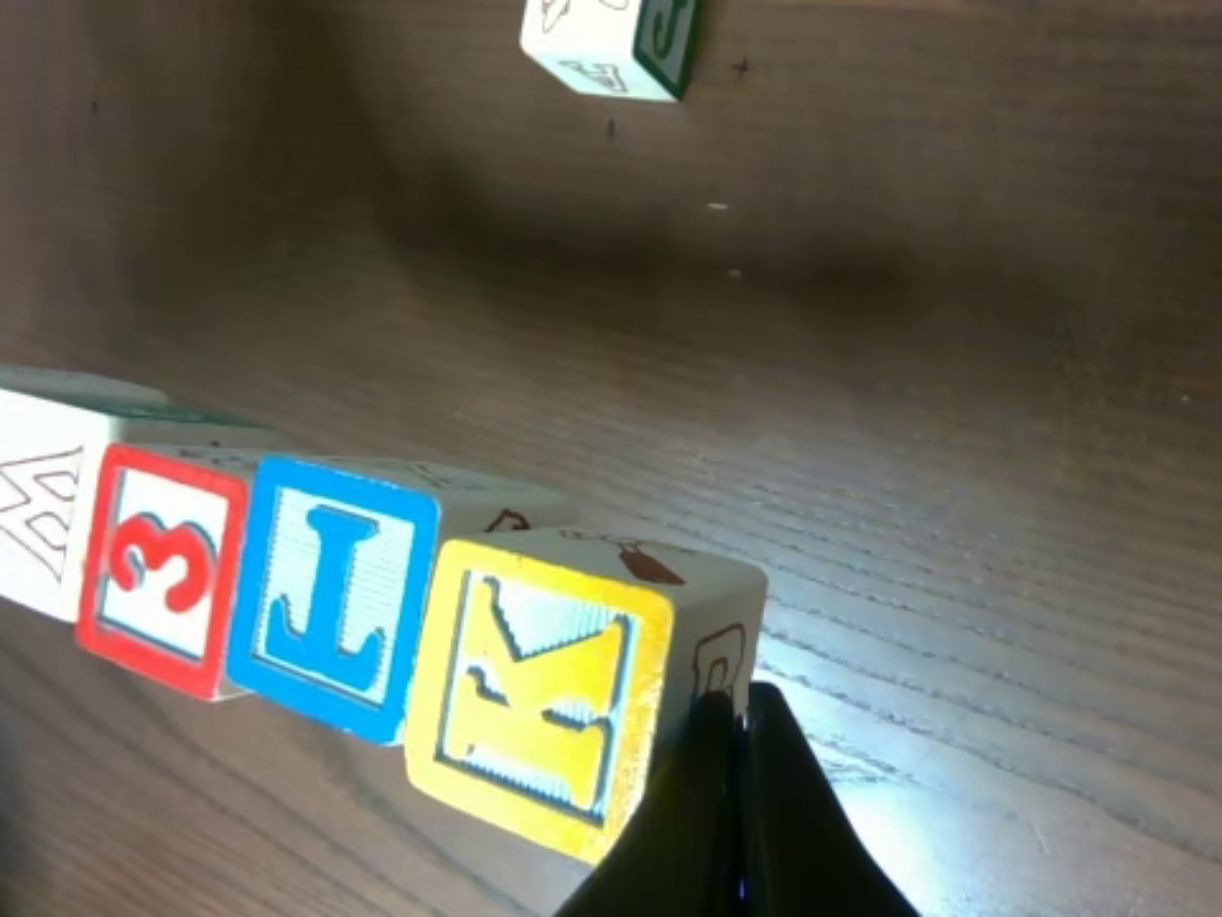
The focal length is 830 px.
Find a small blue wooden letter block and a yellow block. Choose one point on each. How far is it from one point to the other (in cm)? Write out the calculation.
Small blue wooden letter block: at (342, 543), depth: about 9.9 cm
Yellow block: at (533, 704), depth: about 8.3 cm
Offset in the image plane: about 3.0 cm
Depth offset = 9.9 - 8.3 = 1.6 cm
Distance = sqrt(offset in the image plane^2 + depth offset^2) = sqrt(3.0^2 + 1.6^2) = 3.4 cm
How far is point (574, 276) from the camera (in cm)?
21.9
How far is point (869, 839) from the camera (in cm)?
19.8
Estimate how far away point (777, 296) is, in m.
0.202
